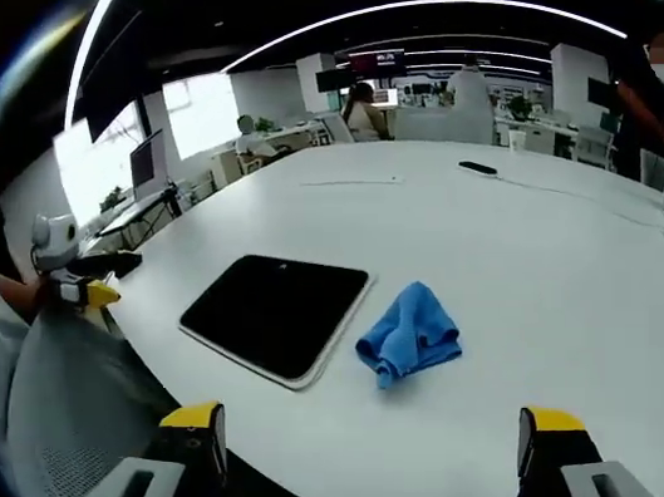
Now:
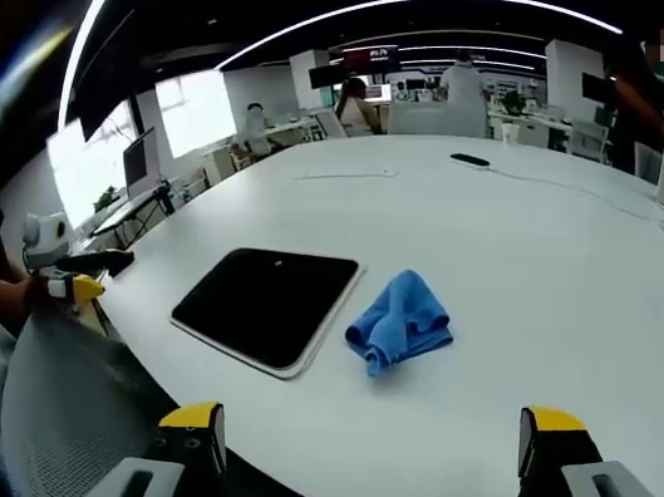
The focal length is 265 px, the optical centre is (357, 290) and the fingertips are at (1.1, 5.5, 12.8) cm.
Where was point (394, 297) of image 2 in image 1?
[404, 310]
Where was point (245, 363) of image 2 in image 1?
[255, 372]
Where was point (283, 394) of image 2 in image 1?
[292, 405]
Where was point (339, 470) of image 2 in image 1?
[347, 478]
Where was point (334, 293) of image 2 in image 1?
[344, 304]
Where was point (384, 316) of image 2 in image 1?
[395, 329]
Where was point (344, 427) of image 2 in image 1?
[354, 437]
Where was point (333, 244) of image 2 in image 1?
[342, 252]
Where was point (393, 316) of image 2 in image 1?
[403, 329]
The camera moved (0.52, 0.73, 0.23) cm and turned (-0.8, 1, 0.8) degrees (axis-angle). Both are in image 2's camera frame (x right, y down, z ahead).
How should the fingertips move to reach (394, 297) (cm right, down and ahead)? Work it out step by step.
In image 1: (404, 310)
Lens distortion: small
Without the rotation = (404, 310) rotated by (0.8, -1, -0.8) degrees = (399, 306)
Disparity in y = 306 - 297 = 9 px, too small to triangulate
Estimated depth: about 22.8 cm
Right of the camera = (x - centre x) * depth / focal length = (394 - 357) * 22.8 / 265 = 3.2 cm
Down from the camera = (y - centre y) * depth / focal length = (297 - 290) * 22.8 / 265 = 0.6 cm
From the fingertips = (right, down, depth) - fingertips = (3.2, 0.6, 22.8) - (1.1, 5.5, 12.8) = (2.1, -4.9, 10.0) cm
Between the fingers? no
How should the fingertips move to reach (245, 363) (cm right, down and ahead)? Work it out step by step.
In image 1: (255, 372)
Lens distortion: small
Without the rotation = (255, 372) rotated by (0.8, -1, -0.8) degrees = (251, 370)
Disparity in y = 370 - 363 = 7 px, too small to triangulate
Estimated depth: about 22.3 cm
Right of the camera: about -10.4 cm
Down from the camera: about 6.8 cm
From the fingertips = (right, down, depth) - fingertips = (-10.4, 6.8, 22.3) - (1.1, 5.5, 12.8) = (-11.5, 1.3, 9.5) cm
Between the fingers? no
